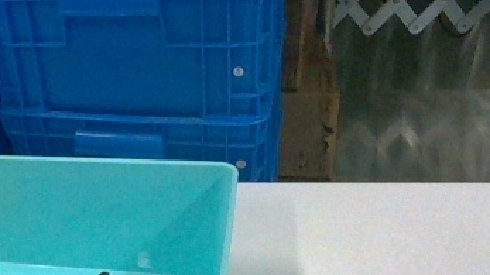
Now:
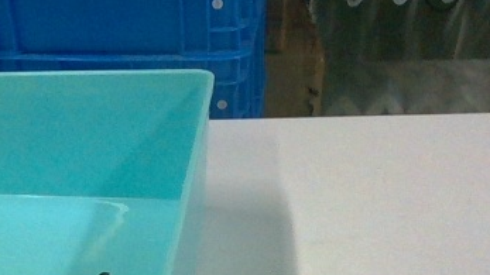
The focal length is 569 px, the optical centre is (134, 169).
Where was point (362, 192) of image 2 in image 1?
[376, 271]
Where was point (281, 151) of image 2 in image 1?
[299, 220]
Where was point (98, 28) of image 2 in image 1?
[122, 89]
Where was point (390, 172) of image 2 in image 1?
[403, 248]
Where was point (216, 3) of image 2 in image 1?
[237, 71]
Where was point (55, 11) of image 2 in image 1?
[82, 72]
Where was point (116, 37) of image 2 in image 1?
[140, 97]
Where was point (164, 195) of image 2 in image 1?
[188, 272]
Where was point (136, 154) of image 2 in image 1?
[163, 236]
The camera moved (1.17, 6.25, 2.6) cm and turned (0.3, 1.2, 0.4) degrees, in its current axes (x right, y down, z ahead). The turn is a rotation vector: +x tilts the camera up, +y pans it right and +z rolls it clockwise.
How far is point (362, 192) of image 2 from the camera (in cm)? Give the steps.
Match in image 1: (376, 271)
Lens distortion: small
Without the rotation = (376, 271) rotated by (-0.3, -1.2, -0.4) degrees = (363, 272)
Parallax in y = 272 - 192 = 80 px
Pixels from centre = 272 - 169 = 103 px
Depth = (focal length · move down - pixels from centre · move ahead) / parallax = (569 · 6.25 - 103 · 2.6) / 80 = (3556.25 - 267.8) / 80 = 3288.45 / 80 = 41.1 cm
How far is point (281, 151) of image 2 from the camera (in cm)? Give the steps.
Match in image 1: (299, 220)
Lens distortion: small
Without the rotation = (299, 220) rotated by (-0.3, -1.2, -0.4) degrees = (287, 222)
Parallax in y = 222 - 151 = 71 px
Pixels from centre = 222 - 169 = 53 px
Depth = (focal length · move down - pixels from centre · move ahead) / parallax = (569 · 6.25 - 53 · 2.6) / 71 = (3556.25 - 137.8) / 71 = 3418.45 / 71 = 48.1 cm
